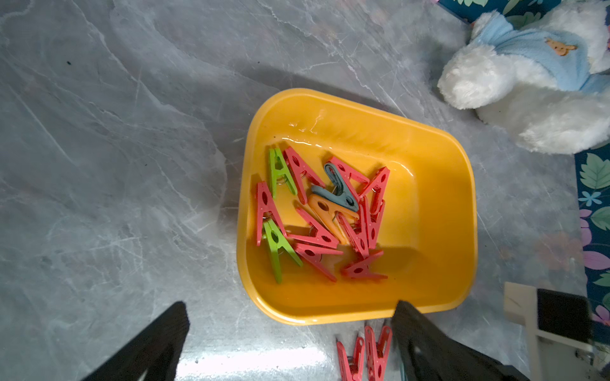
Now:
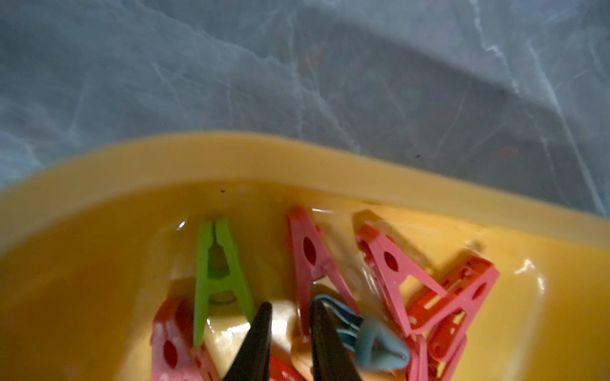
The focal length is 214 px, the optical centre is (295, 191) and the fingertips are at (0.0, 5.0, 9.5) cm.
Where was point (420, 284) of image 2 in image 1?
[359, 181]
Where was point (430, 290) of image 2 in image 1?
[363, 182]
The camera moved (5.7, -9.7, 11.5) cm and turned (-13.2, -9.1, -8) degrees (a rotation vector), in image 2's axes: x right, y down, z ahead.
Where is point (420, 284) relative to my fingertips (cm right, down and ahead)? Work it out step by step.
In image 1: (359, 181)
Lens distortion: small
With the camera's turn undone = (359, 181) rotated by (13.2, 9.1, 8) degrees = (406, 141)
Shift in y = 141 − 284 = -143 px
Pixels from centre = 141 − 191 = -50 px
Depth = (focal length × move down − pixels from centre × move ahead) / shift = (214 × (-9.7) − (-50) × 11.5) / (-143) = (-2075.8 − (-575)) / (-143) = -1500.8 / (-143) = 10.5 cm
Right of the camera ≈ 6.2 cm
Down from the camera ≈ 4.3 cm
From the fingertips = (right, down, depth) − fingertips = (6.2, 4.3, 10.5) − (0.0, 5.0, 9.5) = (6.2, -0.7, 1.0) cm
Between the fingers? no
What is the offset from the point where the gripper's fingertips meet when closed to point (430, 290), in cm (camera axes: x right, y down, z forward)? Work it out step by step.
In image 1: (363, 182)
Lens distortion: small
With the camera's turn undone = (363, 182) rotated by (13.2, 9.1, 8) degrees = (410, 142)
Shift in y = 142 − 290 = -148 px
Pixels from centre = 142 − 191 = -49 px
Depth = (focal length × move down − pixels from centre × move ahead) / shift = (214 × (-9.7) − (-49) × 11.5) / (-148) = (-2075.8 − (-563.5)) / (-148) = -1512.3 / (-148) = 10.2 cm
Right of the camera ≈ 6.4 cm
Down from the camera ≈ 4.5 cm
From the fingertips = (right, down, depth) − fingertips = (6.4, 4.5, 10.2) − (0.0, 5.0, 9.5) = (6.4, -0.5, 0.7) cm
Between the fingers? no
